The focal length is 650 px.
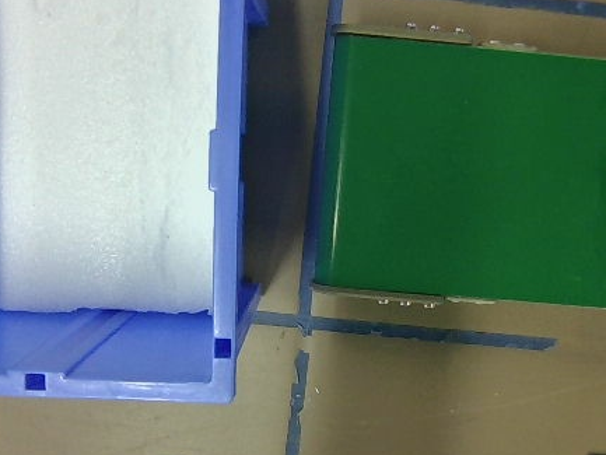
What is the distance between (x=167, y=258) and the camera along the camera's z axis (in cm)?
43.4

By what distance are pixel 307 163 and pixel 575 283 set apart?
7.62 inches

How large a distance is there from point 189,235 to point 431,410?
21.8 cm

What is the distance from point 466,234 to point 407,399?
0.152 meters

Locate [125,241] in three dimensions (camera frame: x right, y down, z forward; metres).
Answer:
(-0.117, 0.009, 0.433)

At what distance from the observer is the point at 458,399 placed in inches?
18.64

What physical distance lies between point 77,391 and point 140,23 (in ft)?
0.752

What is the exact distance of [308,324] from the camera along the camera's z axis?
46.9 cm

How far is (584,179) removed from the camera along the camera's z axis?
15.04 inches

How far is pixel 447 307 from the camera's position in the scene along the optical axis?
0.466m

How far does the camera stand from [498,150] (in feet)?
1.250

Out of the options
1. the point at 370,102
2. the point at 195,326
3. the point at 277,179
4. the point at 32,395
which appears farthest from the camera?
the point at 277,179

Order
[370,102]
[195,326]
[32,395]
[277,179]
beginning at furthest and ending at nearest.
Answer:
1. [277,179]
2. [195,326]
3. [370,102]
4. [32,395]

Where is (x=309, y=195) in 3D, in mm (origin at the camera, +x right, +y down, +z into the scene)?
(5, -23, 458)

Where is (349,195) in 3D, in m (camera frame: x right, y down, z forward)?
(0.028, -0.019, 0.386)

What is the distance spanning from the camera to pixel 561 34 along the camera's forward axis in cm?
44.1

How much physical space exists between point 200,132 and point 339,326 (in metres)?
0.169

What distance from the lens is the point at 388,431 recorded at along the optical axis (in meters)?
0.477

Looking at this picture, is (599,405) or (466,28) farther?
(599,405)

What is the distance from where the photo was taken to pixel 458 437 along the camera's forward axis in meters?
0.477

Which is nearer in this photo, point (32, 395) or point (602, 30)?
point (32, 395)

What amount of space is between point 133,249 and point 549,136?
272 mm
